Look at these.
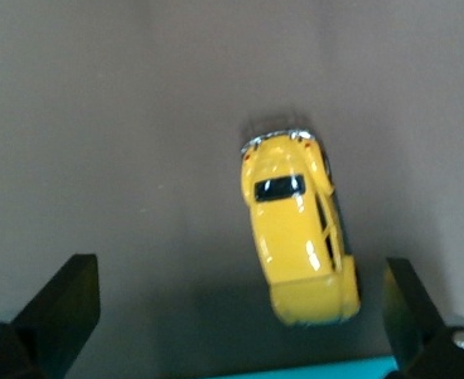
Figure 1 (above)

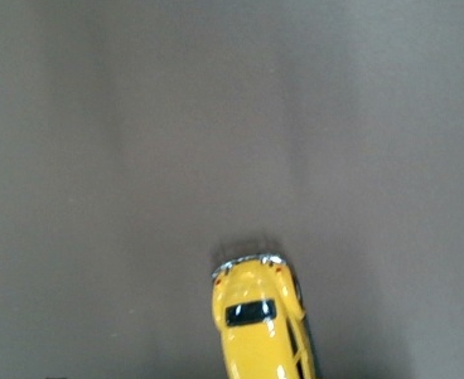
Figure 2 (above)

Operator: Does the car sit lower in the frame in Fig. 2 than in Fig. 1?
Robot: yes
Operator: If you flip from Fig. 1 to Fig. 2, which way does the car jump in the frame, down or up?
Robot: down
